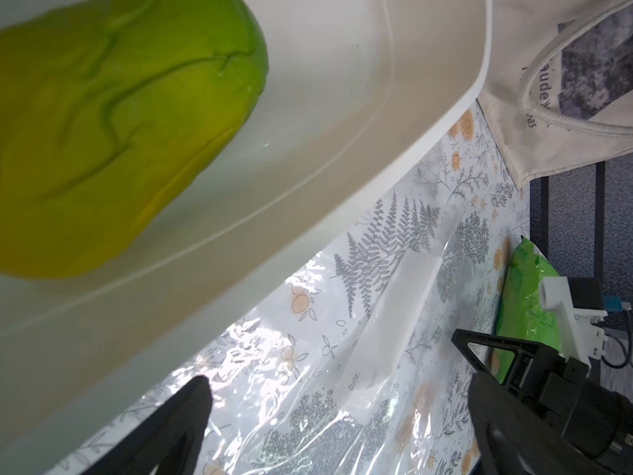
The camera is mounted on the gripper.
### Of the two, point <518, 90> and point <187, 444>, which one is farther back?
point <518, 90>

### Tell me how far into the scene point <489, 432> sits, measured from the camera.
around 0.080 m

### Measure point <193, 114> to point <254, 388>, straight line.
around 0.139 m

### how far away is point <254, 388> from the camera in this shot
around 0.159 m

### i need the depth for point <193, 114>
around 0.086 m

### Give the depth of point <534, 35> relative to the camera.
around 0.248 m

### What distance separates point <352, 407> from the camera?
around 0.208 m

